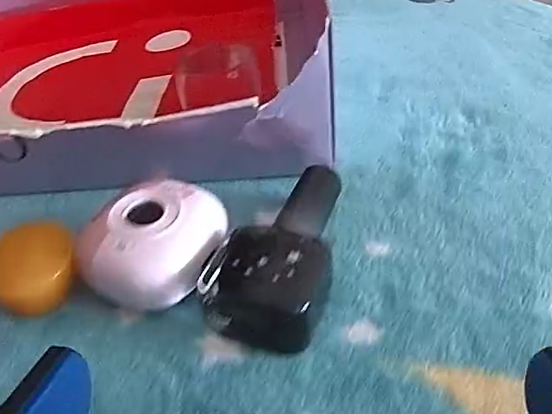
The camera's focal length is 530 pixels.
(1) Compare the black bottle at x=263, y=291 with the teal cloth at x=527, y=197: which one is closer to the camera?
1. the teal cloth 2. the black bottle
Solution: 2
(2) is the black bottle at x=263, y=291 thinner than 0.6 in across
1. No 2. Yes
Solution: 1
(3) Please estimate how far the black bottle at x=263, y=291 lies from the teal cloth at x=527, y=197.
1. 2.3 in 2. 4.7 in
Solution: 2
